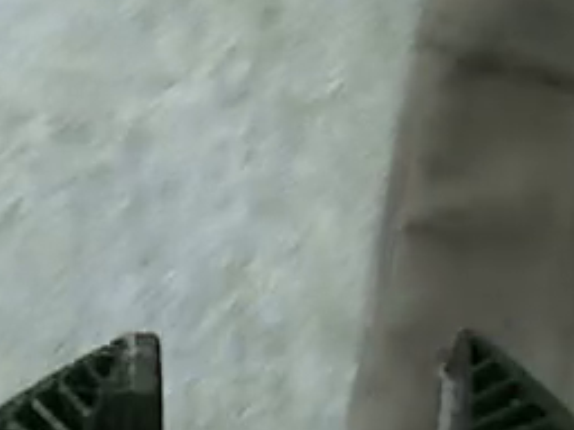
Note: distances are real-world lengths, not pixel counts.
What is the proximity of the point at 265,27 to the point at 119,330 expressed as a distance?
7.2cm

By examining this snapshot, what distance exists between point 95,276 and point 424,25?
87mm

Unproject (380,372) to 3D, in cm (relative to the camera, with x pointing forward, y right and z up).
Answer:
(21.0, 1.9, -3.2)

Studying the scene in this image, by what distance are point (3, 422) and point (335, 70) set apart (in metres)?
0.126

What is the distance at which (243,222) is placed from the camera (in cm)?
21.5

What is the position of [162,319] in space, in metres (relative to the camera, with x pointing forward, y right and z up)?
(0.216, -0.026, -0.022)

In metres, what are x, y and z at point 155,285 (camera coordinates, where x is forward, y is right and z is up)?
(0.216, -0.028, -0.015)

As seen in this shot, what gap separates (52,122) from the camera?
21.9 centimetres

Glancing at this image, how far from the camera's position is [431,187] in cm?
20.4

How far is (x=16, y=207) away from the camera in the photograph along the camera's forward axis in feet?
0.718

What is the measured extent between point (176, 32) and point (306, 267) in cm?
5.8

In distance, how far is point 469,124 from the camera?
204mm

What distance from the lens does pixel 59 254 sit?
21.8 centimetres

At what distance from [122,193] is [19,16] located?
0.046m

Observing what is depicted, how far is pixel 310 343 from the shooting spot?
213mm

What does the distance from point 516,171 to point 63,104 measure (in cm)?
9.5

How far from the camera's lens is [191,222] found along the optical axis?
0.709 feet

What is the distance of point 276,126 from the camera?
8.49 inches
